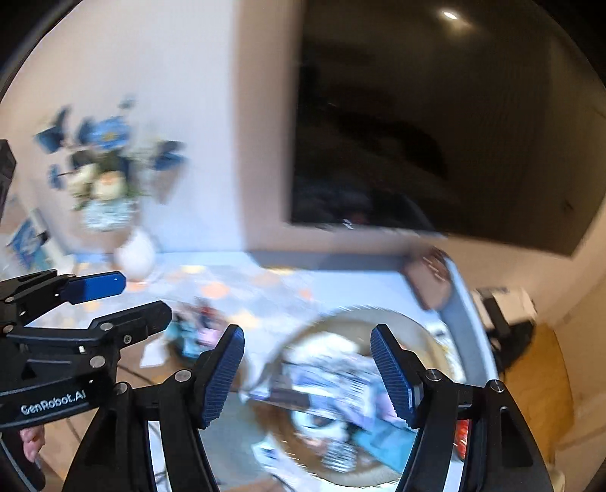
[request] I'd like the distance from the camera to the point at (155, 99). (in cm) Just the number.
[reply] 23.9
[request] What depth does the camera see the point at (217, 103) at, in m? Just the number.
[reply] 0.269
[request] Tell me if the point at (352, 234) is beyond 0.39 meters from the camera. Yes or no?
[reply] yes
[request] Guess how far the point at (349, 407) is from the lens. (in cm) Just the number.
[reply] 22.6
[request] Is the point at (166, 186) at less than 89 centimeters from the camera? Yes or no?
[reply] yes
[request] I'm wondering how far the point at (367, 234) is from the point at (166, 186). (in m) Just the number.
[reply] 0.422
